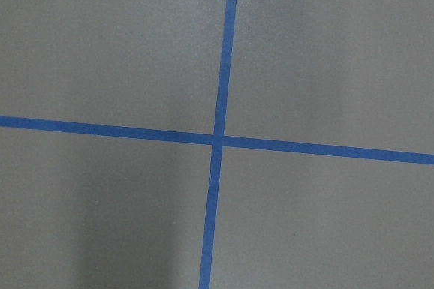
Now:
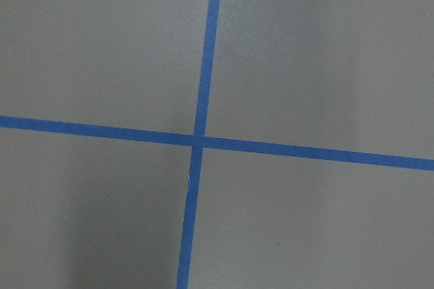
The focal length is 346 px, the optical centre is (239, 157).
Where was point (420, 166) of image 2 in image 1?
[424, 160]
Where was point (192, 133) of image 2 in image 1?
[212, 132]
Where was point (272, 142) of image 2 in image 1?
[287, 140]
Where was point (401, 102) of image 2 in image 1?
[406, 101]
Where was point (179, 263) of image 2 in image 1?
[202, 254]
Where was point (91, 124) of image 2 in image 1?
[117, 126]
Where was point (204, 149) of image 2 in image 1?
[224, 148]
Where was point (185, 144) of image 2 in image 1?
[205, 143]
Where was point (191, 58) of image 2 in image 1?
[209, 62]
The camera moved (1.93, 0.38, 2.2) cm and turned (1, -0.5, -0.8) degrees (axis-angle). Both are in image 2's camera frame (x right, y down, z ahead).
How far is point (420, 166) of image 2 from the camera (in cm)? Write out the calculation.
Match in image 1: (424, 160)
Lens distortion: small
Corrected for the turn = (424, 160) rotated by (-1, 0.5, 0.8) degrees = (428, 169)
Shift in x = 428 - 420 = 8 px, too small to triangulate
Estimated depth ≈ 32.6 cm
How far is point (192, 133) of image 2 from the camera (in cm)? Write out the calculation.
Match in image 1: (212, 132)
Lens distortion: small
Corrected for the turn = (212, 132) rotated by (-1, 0.5, 0.8) degrees = (215, 138)
Shift in x = 215 - 192 = 23 px
Pixels from centre = 215 - 239 = -24 px
Depth = (focal length * move right - pixels from centre * move ahead) / shift = (346 * 1.93 - (-24) * 2.2) / 23 = (667.78 - (-52.8)) / 23 = 720.58 / 23 = 31.3 cm
